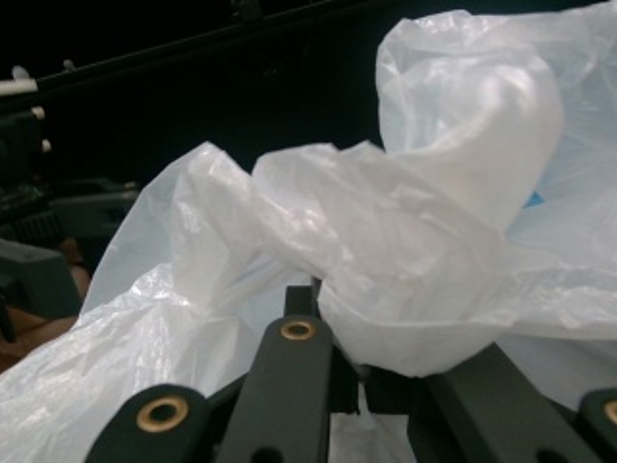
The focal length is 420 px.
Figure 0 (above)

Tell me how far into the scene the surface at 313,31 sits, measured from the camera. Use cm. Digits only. 85.7
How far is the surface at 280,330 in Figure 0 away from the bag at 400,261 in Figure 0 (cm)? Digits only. 2.9
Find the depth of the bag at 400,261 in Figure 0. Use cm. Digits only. 8.8
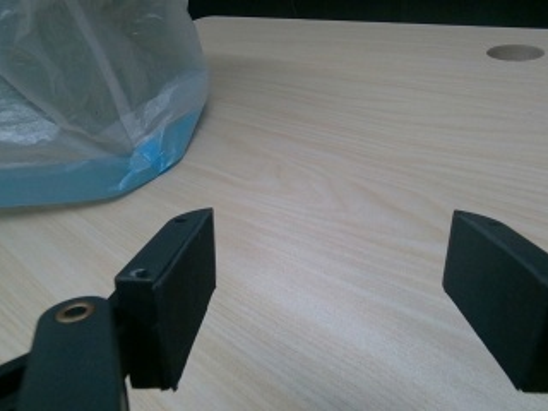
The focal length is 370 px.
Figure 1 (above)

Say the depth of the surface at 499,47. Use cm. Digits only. 37.4
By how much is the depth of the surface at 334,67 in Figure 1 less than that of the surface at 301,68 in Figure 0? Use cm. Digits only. 49.8
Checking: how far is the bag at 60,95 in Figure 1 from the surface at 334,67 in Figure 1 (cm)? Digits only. 26.0
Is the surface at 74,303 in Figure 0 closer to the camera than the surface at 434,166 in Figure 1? yes
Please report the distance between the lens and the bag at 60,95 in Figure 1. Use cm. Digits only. 27.2
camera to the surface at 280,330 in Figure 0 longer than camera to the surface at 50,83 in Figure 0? no
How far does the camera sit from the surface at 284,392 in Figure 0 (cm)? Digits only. 6.0
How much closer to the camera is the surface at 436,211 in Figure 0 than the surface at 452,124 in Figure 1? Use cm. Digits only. 17.8
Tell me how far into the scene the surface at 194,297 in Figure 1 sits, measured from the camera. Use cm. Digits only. 8.3
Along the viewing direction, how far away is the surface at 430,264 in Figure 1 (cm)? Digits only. 17.5
